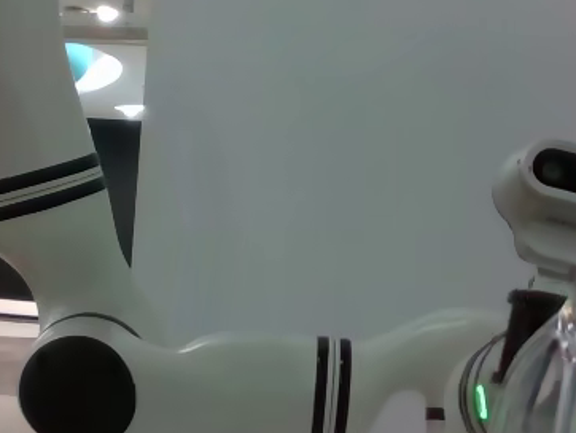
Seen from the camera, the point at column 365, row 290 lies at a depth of 0.812 m.
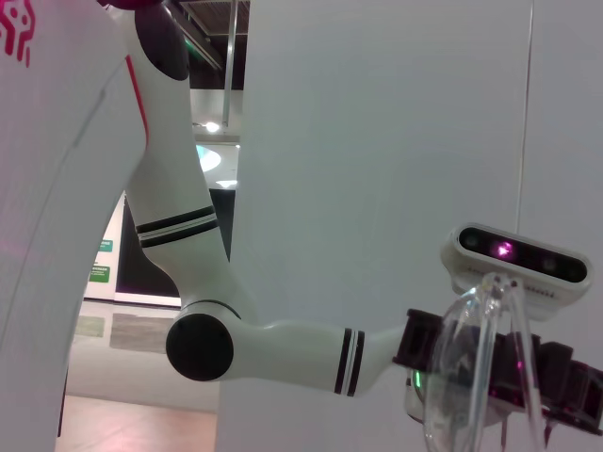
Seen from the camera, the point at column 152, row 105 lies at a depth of 0.423 m.
